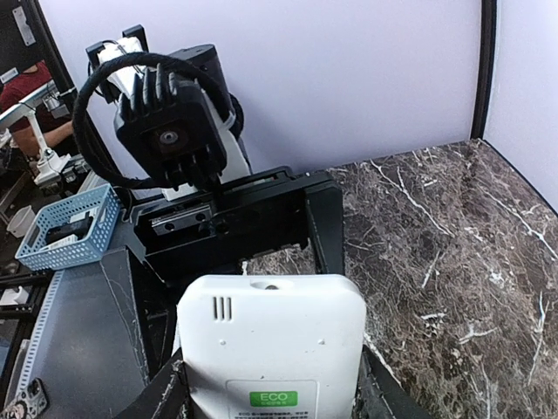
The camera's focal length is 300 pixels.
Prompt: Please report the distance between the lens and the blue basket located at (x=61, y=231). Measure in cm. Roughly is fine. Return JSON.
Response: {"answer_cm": 71}

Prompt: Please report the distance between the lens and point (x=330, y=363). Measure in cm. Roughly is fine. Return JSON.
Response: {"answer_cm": 8}

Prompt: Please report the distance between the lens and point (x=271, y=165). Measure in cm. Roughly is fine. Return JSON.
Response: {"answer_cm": 73}

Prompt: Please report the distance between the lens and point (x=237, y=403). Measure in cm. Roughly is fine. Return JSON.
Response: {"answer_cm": 8}

